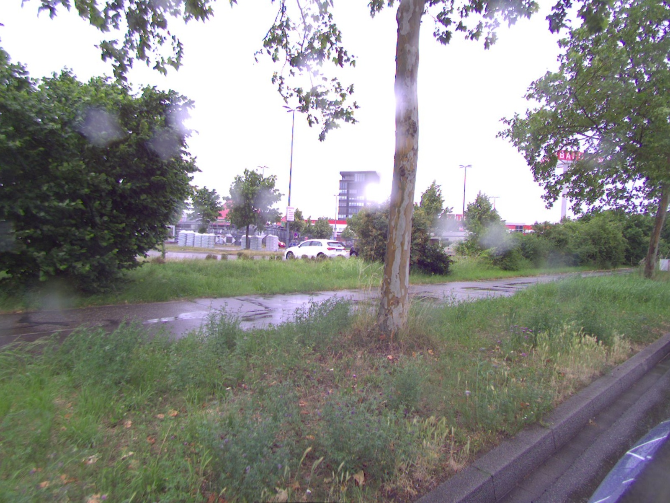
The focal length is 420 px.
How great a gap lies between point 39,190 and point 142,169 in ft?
6.35

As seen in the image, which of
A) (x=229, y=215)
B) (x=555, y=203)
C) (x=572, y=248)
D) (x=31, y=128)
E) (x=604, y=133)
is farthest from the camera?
(x=229, y=215)

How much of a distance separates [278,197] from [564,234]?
71.9 feet

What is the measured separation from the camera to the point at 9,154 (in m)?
7.32

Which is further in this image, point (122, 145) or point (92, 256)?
point (92, 256)

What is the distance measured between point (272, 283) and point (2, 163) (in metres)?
7.77

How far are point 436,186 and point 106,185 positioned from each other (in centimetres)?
2850

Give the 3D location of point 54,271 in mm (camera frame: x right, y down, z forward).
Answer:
(-6136, 431, 8686)

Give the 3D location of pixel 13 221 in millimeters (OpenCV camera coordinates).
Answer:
(-6400, -566, 7829)

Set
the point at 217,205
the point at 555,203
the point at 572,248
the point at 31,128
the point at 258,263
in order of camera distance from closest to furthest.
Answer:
the point at 31,128
the point at 258,263
the point at 555,203
the point at 572,248
the point at 217,205

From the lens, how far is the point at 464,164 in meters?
59.6

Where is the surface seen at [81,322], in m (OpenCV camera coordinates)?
(-4.10, 1.10, 6.47)

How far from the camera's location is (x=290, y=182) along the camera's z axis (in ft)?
120

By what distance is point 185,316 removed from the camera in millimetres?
7405

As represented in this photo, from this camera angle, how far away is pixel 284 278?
1404 centimetres

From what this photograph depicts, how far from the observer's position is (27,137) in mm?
7180

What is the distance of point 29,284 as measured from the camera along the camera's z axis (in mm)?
8989

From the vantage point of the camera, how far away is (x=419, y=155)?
5.14 metres

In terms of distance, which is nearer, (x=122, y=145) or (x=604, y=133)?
(x=122, y=145)

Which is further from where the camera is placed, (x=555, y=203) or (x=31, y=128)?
(x=555, y=203)

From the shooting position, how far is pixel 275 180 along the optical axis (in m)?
36.6

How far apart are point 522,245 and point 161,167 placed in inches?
940

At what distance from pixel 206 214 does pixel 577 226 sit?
42.6 metres
